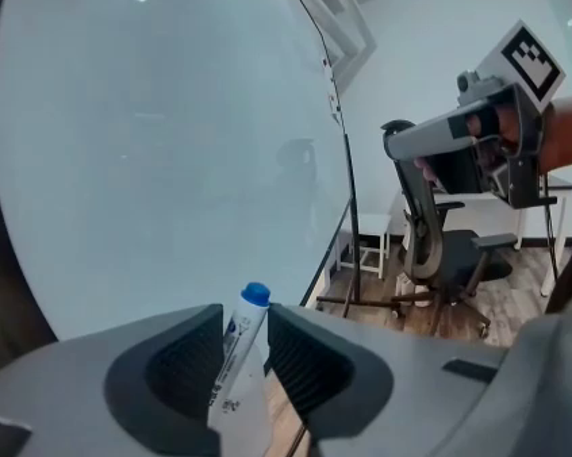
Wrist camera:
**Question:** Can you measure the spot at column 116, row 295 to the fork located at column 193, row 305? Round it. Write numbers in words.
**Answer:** Can't see any fork

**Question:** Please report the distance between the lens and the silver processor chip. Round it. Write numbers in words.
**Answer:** No silver processor chip visible

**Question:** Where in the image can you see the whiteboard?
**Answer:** column 156, row 121

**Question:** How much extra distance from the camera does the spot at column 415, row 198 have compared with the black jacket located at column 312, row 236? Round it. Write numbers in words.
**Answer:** Black jacket not found

